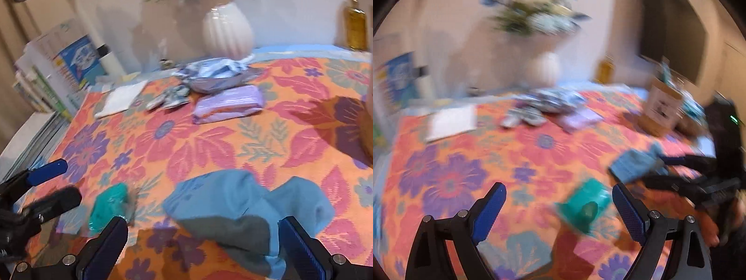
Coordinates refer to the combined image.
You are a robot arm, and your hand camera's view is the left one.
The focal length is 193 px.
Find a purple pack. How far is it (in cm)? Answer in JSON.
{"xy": [228, 105], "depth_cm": 20.4}
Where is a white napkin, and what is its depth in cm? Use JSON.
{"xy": [122, 97], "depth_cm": 37.7}
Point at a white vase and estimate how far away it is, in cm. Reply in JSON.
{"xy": [227, 31], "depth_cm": 26.1}
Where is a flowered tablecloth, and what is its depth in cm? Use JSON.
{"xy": [293, 136], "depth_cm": 16.7}
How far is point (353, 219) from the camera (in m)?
0.10
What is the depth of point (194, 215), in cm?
14.3
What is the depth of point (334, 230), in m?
0.10
